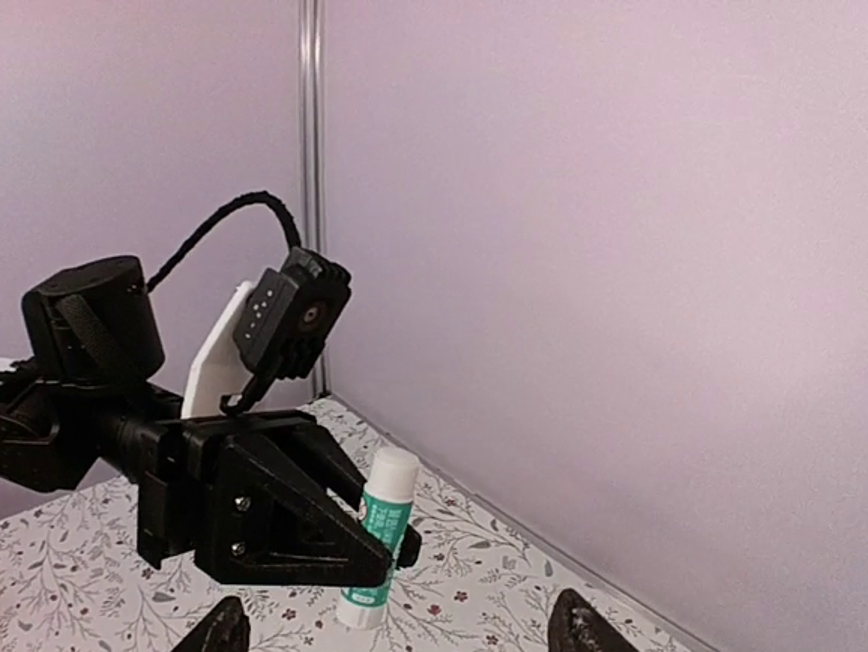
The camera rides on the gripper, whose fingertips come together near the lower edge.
Distance from the jaw tips to the small white cap at (394, 473) along the approach axis (centimeters)? Roughly is fine. Digits only.
Answer: 8
